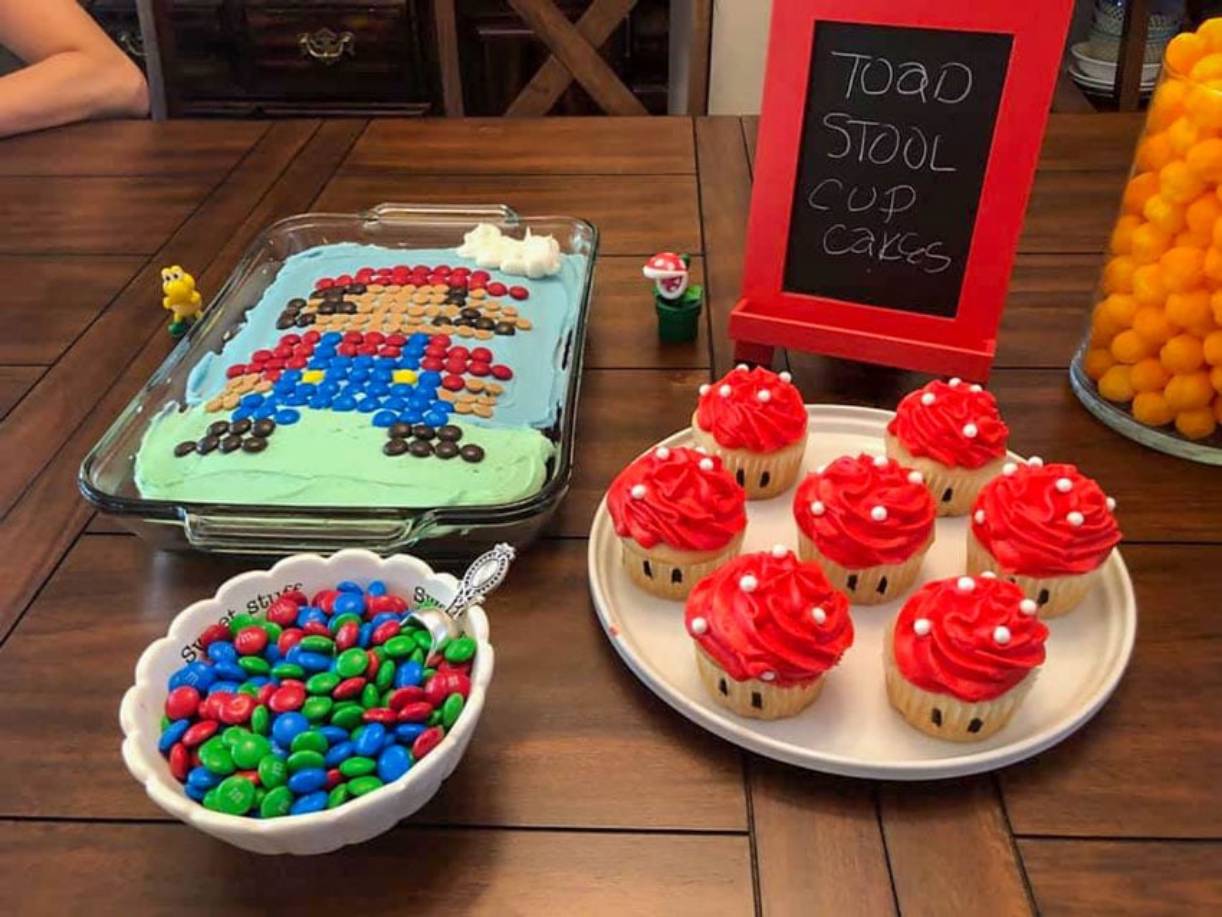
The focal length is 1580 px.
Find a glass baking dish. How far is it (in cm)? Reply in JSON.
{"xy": [337, 519], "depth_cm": 87.3}
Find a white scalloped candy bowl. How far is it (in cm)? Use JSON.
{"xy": [327, 821], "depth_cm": 68.8}
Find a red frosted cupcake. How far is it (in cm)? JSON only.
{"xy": [766, 633], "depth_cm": 76.6}
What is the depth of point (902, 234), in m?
0.992
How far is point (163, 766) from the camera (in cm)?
72.0
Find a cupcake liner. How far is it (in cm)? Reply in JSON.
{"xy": [948, 706], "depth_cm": 76.0}
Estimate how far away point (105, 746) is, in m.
0.794
